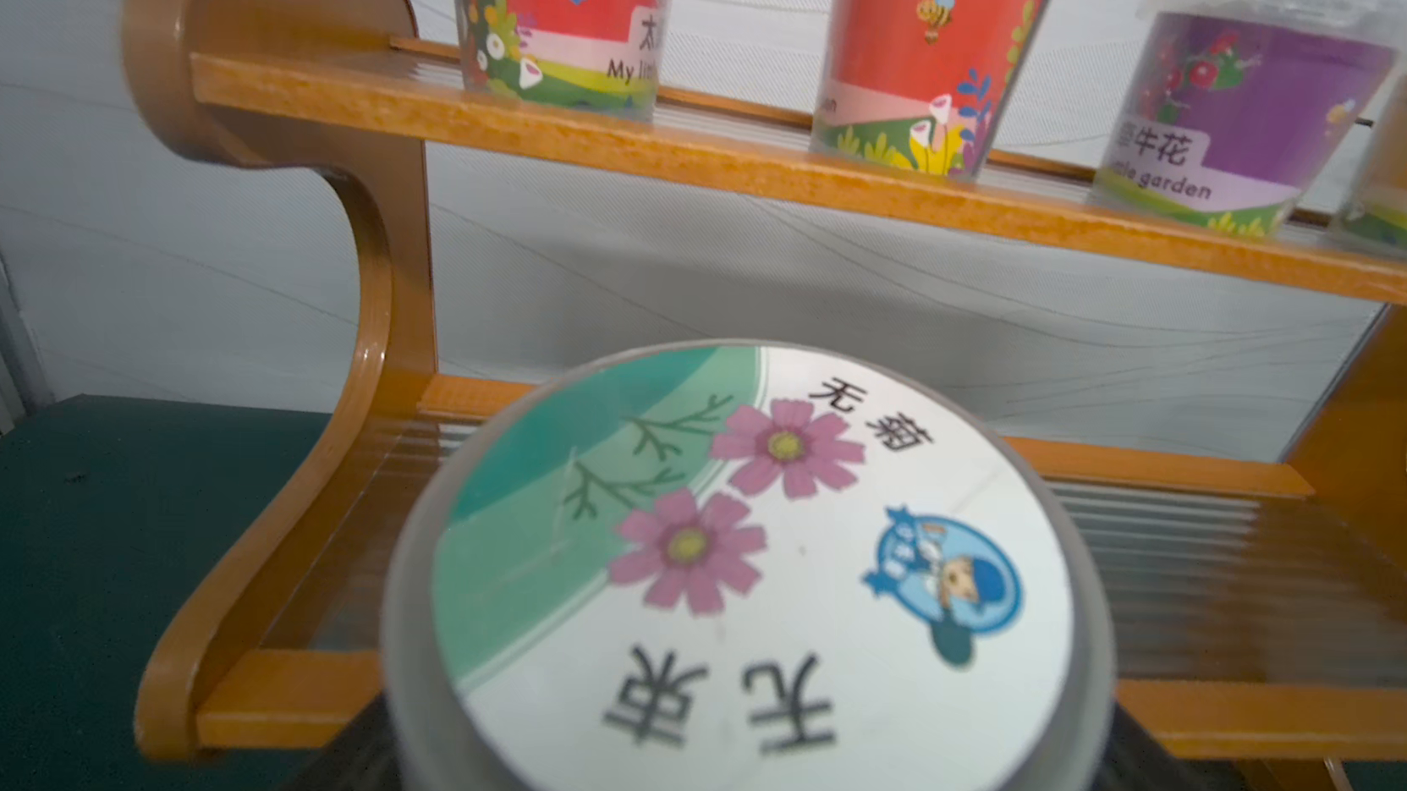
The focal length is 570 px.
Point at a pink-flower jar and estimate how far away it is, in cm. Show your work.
Location: (739, 585)
Endpoints: (386, 595), (1102, 595)
Size in pixels = 1102 - 386 = 716 px
True size ≈ 8.1 cm
Distance = focal length * true size / size in pixels = 570 * 8.1 / 716 = 6.4 cm
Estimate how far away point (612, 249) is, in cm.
44.9
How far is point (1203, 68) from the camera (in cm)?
16.2
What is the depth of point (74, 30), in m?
0.346
